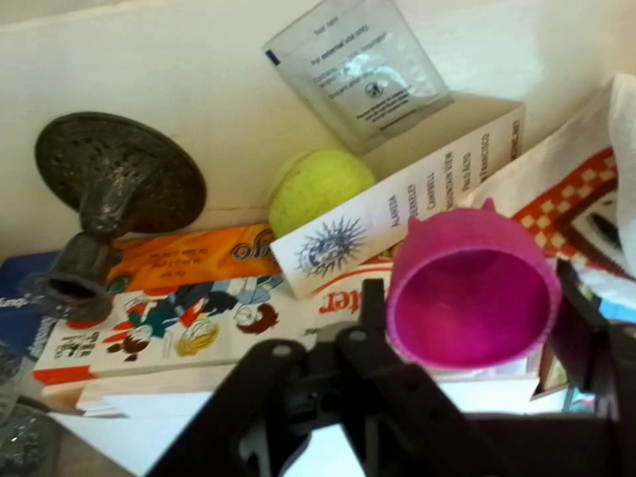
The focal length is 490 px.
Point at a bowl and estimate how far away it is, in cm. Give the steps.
Location: (469, 318)
Edge pixels: (448, 210), (488, 367)
Apparent span = sqrt((488 - 448)**2 + (367 - 210)**2) = 162 px
True span ~ 5.7 cm
Depth = focal length * true span / apparent span = 490 * 5.7 / 162 = 17.2 cm
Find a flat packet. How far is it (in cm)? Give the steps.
Location: (360, 73)
Edge pixels: (307, 102), (414, 34)
Apparent span = sqrt((414 - 307)**2 + (102 - 34)**2) = 127 px
True span ~ 6.4 cm
Depth = focal length * true span / apparent span = 490 * 6.4 / 127 = 24.7 cm
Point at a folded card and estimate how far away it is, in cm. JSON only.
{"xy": [409, 192], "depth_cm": 25.2}
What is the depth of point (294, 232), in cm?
22.6
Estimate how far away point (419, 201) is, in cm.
26.2
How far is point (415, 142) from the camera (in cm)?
27.6
